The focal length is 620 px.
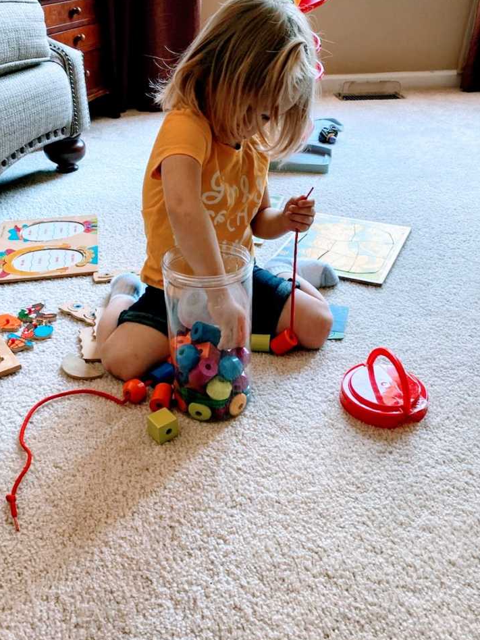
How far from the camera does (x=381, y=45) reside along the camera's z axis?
2.61 m

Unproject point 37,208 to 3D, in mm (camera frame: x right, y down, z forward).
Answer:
(-470, -259, 1434)

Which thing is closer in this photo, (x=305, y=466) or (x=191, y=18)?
(x=305, y=466)

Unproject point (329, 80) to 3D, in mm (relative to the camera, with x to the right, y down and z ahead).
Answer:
(375, -1012, 2607)

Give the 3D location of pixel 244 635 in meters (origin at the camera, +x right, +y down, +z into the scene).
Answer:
(0.00, 0.29, 0.57)

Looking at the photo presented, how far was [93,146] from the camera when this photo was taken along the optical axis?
1.89 m

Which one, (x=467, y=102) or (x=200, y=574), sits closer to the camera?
(x=200, y=574)

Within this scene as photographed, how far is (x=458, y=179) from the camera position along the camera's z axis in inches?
64.9

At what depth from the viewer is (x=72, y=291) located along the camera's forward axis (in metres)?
1.11

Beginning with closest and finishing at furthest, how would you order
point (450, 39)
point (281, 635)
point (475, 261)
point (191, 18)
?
point (281, 635)
point (475, 261)
point (191, 18)
point (450, 39)

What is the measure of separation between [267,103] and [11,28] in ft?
2.83

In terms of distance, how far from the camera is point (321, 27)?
99.7 inches

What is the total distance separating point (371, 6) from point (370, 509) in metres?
2.38

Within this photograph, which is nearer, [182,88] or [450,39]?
[182,88]

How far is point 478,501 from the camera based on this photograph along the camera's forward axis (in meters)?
0.71

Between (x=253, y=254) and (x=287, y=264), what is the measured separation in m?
0.22

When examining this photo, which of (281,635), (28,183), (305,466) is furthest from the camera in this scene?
(28,183)

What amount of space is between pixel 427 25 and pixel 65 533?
2602 millimetres

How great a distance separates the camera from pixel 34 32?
142cm

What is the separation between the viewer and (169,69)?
223 cm

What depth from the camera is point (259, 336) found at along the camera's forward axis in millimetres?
974

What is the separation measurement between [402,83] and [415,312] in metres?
1.93

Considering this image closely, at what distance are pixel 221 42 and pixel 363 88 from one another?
6.64ft
